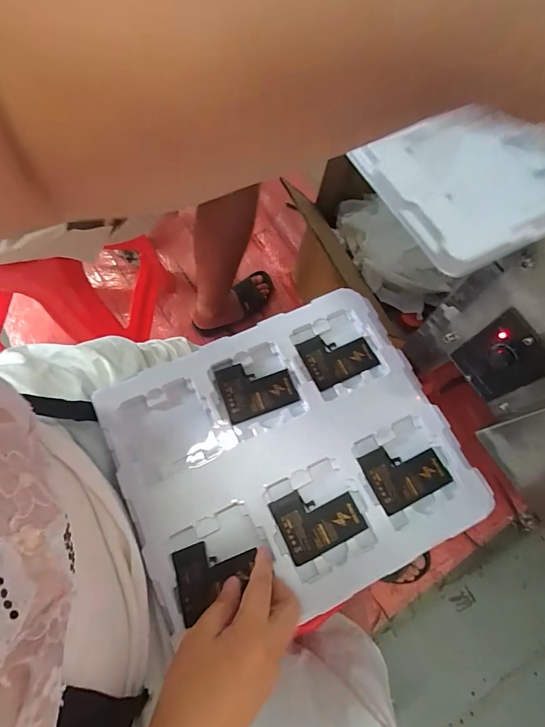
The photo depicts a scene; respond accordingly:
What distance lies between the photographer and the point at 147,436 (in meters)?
0.379

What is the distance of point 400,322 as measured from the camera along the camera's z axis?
733mm

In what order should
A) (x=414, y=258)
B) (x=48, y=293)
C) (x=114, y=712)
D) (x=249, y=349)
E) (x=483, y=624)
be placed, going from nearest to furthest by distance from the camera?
(x=114, y=712), (x=249, y=349), (x=48, y=293), (x=414, y=258), (x=483, y=624)

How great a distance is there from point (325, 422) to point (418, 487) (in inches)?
4.34

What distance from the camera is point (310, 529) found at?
1.162 feet

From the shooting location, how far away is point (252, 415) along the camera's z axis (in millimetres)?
390

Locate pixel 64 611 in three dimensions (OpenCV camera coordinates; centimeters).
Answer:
(-10.0, 12.0, 18.0)

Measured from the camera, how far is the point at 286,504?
0.361m

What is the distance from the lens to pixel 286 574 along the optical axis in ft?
1.098

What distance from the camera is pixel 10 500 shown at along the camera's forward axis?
0.164 meters

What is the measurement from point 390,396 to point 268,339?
0.144m

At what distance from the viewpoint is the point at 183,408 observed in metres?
0.392

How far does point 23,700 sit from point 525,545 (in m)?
1.031

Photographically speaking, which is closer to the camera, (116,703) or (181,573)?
(116,703)

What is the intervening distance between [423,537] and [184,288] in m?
0.884

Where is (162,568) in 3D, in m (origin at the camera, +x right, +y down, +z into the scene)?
(-0.100, 0.185, 0.337)

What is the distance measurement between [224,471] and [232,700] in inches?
6.86

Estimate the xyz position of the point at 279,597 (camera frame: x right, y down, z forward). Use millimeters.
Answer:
(6, 187, 298)

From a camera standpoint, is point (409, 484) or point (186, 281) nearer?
point (409, 484)

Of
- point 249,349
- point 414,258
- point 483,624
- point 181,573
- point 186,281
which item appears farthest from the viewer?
point 186,281

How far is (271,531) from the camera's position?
0.352 meters

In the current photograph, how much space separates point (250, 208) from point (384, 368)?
1.445 feet

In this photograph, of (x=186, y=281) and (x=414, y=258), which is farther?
(x=186, y=281)
